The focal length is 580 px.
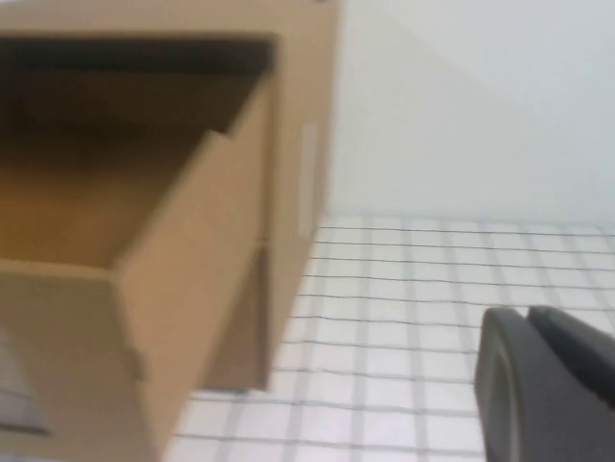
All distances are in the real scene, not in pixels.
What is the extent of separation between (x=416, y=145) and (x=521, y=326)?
0.65 meters

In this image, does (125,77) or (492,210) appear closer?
(125,77)

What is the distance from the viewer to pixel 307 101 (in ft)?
1.57

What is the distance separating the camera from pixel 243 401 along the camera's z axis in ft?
1.54

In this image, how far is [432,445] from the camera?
0.43m

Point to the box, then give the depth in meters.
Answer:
(193, 261), 0.267 meters

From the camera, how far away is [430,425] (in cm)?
44.4

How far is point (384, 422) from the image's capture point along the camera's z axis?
17.61 inches

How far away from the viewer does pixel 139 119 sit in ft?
1.81

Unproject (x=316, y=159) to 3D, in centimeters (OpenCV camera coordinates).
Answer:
(1.8, -8.1, 60.3)

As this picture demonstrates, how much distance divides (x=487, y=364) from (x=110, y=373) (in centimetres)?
15.8

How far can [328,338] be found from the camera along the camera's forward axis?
542 mm

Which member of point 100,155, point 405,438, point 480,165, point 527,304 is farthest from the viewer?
point 480,165

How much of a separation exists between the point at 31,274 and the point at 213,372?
298 millimetres

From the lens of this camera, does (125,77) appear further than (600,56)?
No

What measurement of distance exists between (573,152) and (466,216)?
0.14 metres

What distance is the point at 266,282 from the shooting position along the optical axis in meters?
0.43

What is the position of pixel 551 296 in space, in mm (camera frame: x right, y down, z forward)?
(258, 61, 600)
